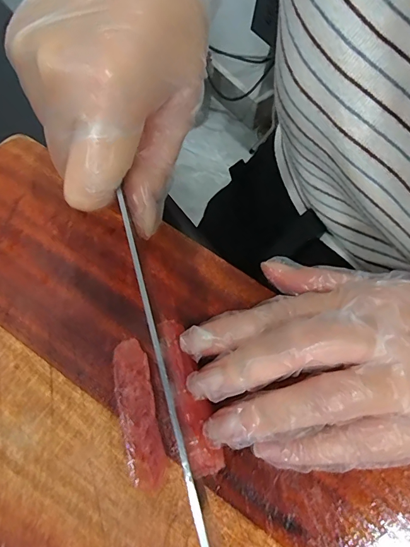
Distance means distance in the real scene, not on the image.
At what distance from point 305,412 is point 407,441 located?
0.144ft

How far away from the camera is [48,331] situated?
190 millimetres

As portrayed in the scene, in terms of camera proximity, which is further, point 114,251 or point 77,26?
point 114,251

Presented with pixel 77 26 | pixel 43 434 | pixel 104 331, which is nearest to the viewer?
pixel 77 26

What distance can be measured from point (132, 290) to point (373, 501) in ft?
0.47

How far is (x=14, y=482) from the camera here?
0.532ft

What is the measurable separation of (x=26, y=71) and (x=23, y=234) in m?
0.09

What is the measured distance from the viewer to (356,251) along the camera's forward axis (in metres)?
0.30

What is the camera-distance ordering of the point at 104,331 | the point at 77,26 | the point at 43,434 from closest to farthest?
the point at 77,26 < the point at 43,434 < the point at 104,331

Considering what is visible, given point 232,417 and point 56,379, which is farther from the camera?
point 56,379

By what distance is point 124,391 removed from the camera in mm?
175

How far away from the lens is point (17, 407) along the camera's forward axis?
0.17m

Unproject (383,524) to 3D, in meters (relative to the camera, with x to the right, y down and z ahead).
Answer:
(0.074, 0.104, 0.164)

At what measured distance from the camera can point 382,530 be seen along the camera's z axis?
163 mm

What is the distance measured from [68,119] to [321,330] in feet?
0.41

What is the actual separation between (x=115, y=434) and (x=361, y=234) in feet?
0.70

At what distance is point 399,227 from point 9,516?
0.768 feet

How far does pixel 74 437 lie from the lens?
17.1 cm

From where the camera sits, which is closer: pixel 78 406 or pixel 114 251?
pixel 78 406

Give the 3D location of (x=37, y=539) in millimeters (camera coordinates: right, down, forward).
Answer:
(-65, 103, 154)

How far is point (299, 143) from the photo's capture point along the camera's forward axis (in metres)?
0.25

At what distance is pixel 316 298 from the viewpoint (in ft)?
0.56

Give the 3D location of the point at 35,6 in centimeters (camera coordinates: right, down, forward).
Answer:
(-6.6, -10.4, 15.4)
